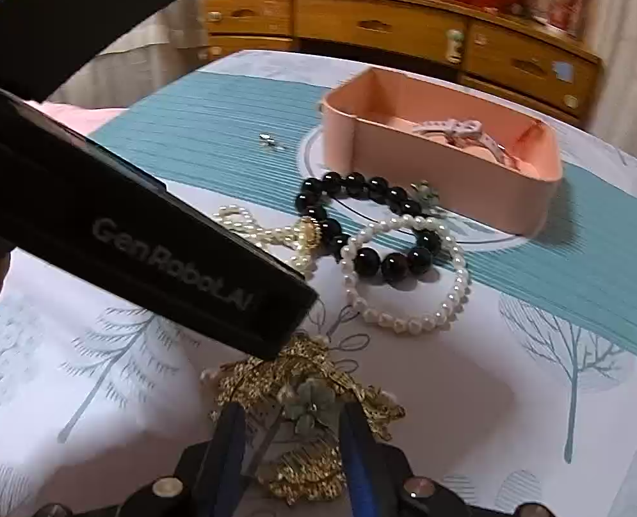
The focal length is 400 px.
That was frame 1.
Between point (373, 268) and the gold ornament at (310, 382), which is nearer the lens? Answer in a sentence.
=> In the depth comparison of the gold ornament at (310, 382) and point (373, 268), the closer one is the gold ornament at (310, 382).
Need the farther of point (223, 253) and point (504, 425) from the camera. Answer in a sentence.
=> Measured from the camera, the farther of point (223, 253) and point (504, 425) is point (504, 425).
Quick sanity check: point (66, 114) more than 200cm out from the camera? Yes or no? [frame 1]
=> No.
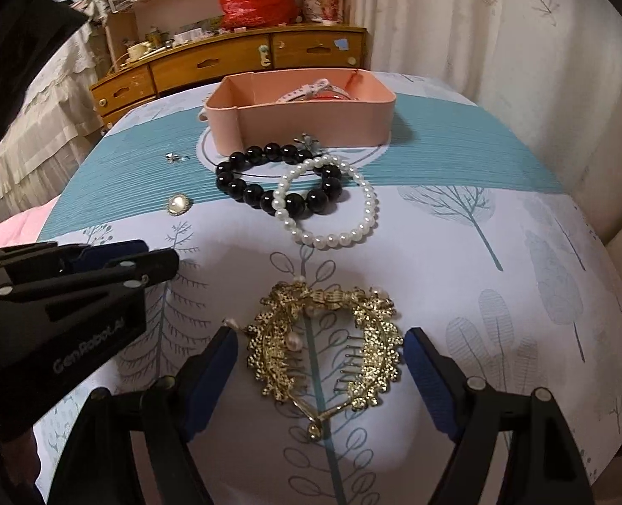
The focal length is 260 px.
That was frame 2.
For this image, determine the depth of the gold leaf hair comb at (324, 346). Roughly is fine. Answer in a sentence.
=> The gold leaf hair comb at (324, 346) sits 12cm from the camera.
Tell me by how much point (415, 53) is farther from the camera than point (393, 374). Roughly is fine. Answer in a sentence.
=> Depth-wise, point (415, 53) exceeds point (393, 374) by 39cm.
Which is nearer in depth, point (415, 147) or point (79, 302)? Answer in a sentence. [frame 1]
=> Of the two, point (415, 147) and point (79, 302), the one nearest the camera is point (79, 302).
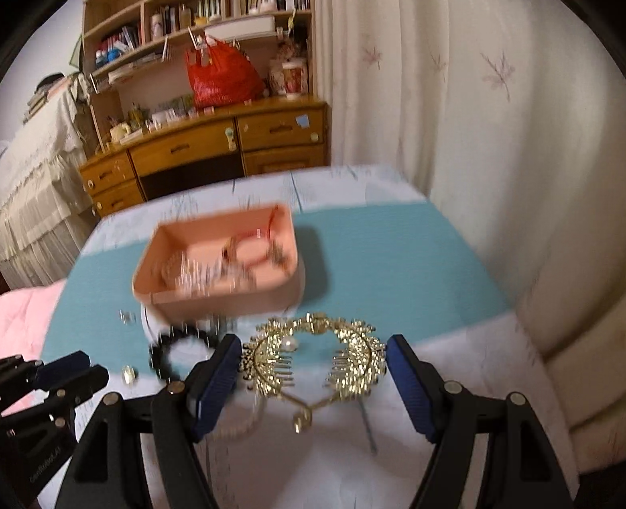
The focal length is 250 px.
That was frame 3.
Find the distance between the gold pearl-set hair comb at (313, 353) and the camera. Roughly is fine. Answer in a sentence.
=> The gold pearl-set hair comb at (313, 353) has a depth from the camera of 20cm.
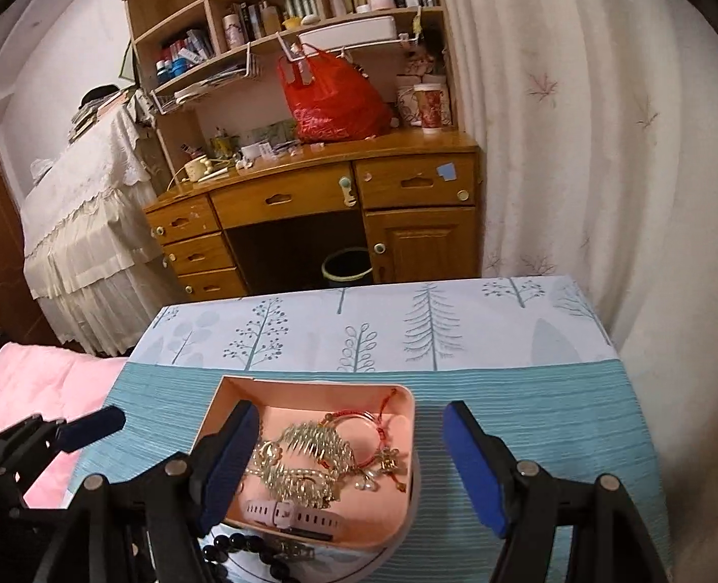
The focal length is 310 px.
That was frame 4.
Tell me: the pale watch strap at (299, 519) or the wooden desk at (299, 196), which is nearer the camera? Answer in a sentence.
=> In the depth comparison of the pale watch strap at (299, 519) and the wooden desk at (299, 196), the closer one is the pale watch strap.
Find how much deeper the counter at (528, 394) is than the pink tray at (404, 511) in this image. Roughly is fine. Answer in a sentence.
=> The distance from the camera to the counter at (528, 394) exceeds that to the pink tray at (404, 511) by 9cm.
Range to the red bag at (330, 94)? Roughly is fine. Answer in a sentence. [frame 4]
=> The camera is separated from the red bag at (330, 94) by 81cm.
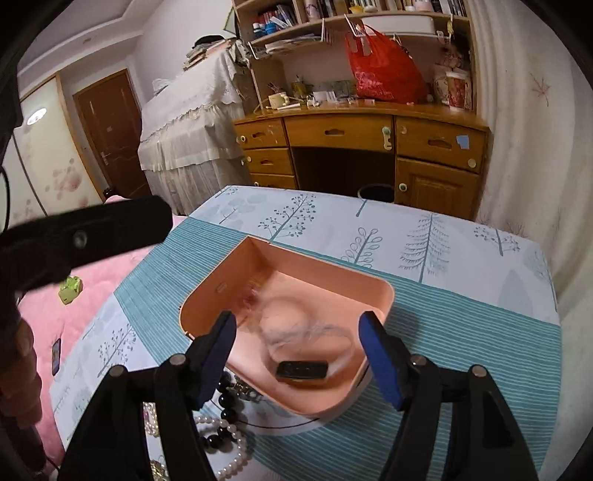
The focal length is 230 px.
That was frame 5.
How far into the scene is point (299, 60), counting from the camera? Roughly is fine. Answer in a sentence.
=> Point (299, 60) appears at a camera distance of 106cm.
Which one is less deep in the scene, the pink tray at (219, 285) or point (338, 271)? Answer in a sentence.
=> The nearer to the camera, of the pink tray at (219, 285) and point (338, 271), is point (338, 271).
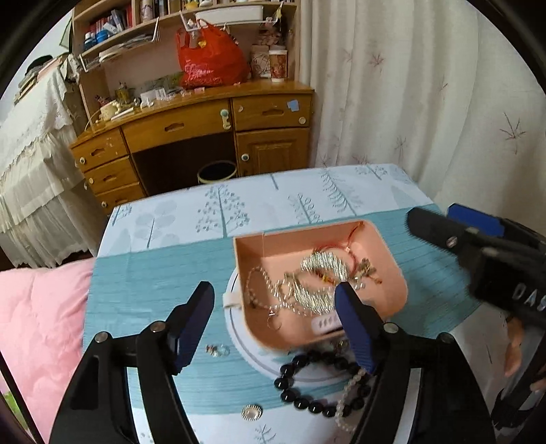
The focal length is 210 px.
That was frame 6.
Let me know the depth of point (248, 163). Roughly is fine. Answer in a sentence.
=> The range from the camera to point (248, 163) is 94cm.
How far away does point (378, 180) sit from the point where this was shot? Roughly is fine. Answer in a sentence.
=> The scene depth at point (378, 180) is 39cm.
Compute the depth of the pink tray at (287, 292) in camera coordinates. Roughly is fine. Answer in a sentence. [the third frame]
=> The scene depth at the pink tray at (287, 292) is 22cm.
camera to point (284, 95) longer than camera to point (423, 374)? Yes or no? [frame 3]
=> Yes.
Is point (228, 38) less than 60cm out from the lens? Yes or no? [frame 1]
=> No.
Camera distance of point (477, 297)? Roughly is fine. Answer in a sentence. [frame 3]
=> The camera's distance to point (477, 297) comes out to 23cm.
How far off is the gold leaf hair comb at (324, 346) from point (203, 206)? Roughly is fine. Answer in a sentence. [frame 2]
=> Going straight from point (203, 206) to the gold leaf hair comb at (324, 346) covers 13cm.
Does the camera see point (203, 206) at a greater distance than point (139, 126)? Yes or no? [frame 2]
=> No.
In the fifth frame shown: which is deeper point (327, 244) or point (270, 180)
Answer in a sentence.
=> Comparing point (270, 180) and point (327, 244), the more distant object is point (270, 180).
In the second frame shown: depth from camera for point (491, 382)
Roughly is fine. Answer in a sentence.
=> The camera is separated from point (491, 382) by 10cm.
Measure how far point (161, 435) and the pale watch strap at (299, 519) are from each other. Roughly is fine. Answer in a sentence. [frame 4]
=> The distance from point (161, 435) to the pale watch strap at (299, 519) is 22cm.
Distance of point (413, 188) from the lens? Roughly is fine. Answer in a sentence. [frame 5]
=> From the lens, point (413, 188) is about 78cm away.
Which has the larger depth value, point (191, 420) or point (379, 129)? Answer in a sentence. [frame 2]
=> Between point (191, 420) and point (379, 129), the greater distance from the camera belongs to point (379, 129).
